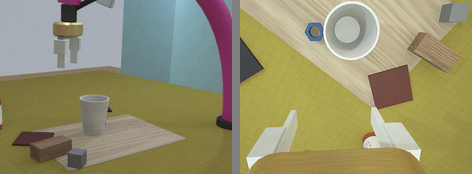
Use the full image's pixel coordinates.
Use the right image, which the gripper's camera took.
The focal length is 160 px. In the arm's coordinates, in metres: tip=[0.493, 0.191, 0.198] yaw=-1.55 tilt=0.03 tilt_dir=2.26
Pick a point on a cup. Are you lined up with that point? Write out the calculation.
Cup: at (351, 30)
Where the gripper would land: (335, 72)
Offset right in the picture ≈ 0.033 m
Offset up in the picture ≈ 0.084 m
Picture right, in the arm's axes = (cos(yaw), sin(yaw)) = (cos(-1.55), sin(-1.55)) = (0.021, -1.000)
Picture up, in the arm's axes = (-sin(yaw), cos(yaw)) = (1.000, 0.021)
Move = offset right * picture right + offset up * picture up = 0.033 * (0.021, -1.000) + 0.084 * (1.000, 0.021) = (0.085, -0.031) m
New position = tip + move = (0.493, 0.191) + (0.085, -0.031) = (0.578, 0.160) m
Distance to move = sqrt(0.085^2 + (-0.031)^2) = 0.090 m
Lined up (within 0.02 m)? 0.090 >= 0.02, so no
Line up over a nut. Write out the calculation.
Nut: at (309, 33)
Where the gripper would land: (335, 72)
Offset right in the picture ≈ -0.046 m
Offset up in the picture ≈ 0.081 m
Picture right, in the arm's axes = (cos(yaw), sin(yaw)) = (cos(-1.55), sin(-1.55)) = (0.021, -1.000)
Picture up, in the arm's axes = (-sin(yaw), cos(yaw)) = (1.000, 0.021)
Move = offset right * picture right + offset up * picture up = -0.046 * (0.021, -1.000) + 0.081 * (1.000, 0.021) = (0.080, 0.048) m
New position = tip + move = (0.493, 0.191) + (0.080, 0.048) = (0.573, 0.239) m
Distance to move = sqrt(0.080^2 + 0.048^2) = 0.093 m
Lined up already (within 0.02 m)? 0.093 >= 0.02, so no
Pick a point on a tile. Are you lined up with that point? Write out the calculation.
Tile: at (390, 87)
Where the gripper would land: (335, 72)
Offset right in the picture ≈ 0.118 m
Offset up in the picture ≈ -0.032 m
Picture right, in the arm's axes = (cos(yaw), sin(yaw)) = (cos(-1.55), sin(-1.55)) = (0.021, -1.000)
Picture up, in the arm's axes = (-sin(yaw), cos(yaw)) = (1.000, 0.021)
Move = offset right * picture right + offset up * picture up = 0.118 * (0.021, -1.000) + (-0.032) * (1.000, 0.021) = (-0.030, -0.119) m
New position = tip + move = (0.493, 0.191) + (-0.030, -0.119) = (0.463, 0.072) m
Distance to move = sqrt((-0.030)^2 + (-0.119)^2) = 0.123 m
Lined up (within 0.02 m)? 0.123 >= 0.02, so no
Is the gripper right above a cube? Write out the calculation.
Cube: at (454, 12)
Where the gripper would land: (335, 72)
Offset right in the picture ≈ 0.205 m
Offset up in the picture ≈ 0.111 m
Picture right, in the arm's axes = (cos(yaw), sin(yaw)) = (cos(-1.55), sin(-1.55)) = (0.021, -1.000)
Picture up, in the arm's axes = (-sin(yaw), cos(yaw)) = (1.000, 0.021)
Move = offset right * picture right + offset up * picture up = 0.205 * (0.021, -1.000) + 0.111 * (1.000, 0.021) = (0.115, -0.203) m
New position = tip + move = (0.493, 0.191) + (0.115, -0.203) = (0.608, -0.012) m
Distance to move = sqrt(0.115^2 + (-0.203)^2) = 0.233 m
Lined up (within 0.02 m)? 0.233 >= 0.02, so no
